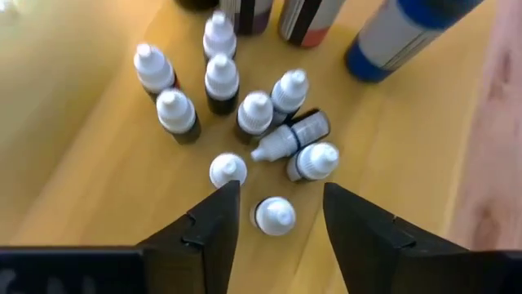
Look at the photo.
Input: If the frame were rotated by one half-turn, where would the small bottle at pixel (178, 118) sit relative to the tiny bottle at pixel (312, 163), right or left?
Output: right
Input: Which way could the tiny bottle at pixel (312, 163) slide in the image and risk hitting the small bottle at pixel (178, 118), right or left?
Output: left
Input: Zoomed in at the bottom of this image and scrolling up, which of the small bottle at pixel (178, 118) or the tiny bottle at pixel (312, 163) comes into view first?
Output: the tiny bottle
